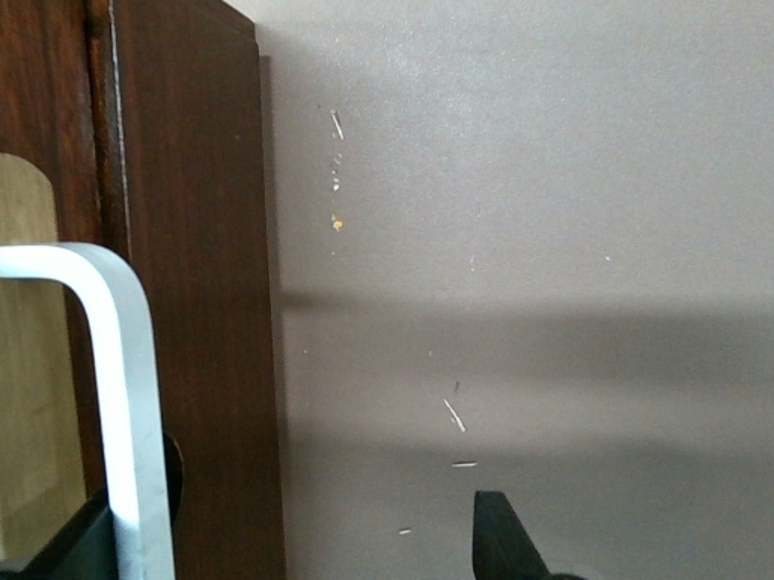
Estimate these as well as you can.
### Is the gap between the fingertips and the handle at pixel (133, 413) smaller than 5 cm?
no

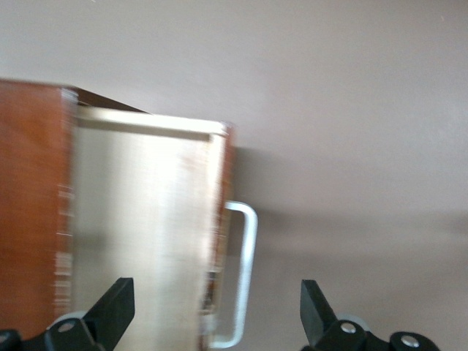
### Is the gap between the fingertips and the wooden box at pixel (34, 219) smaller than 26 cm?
yes

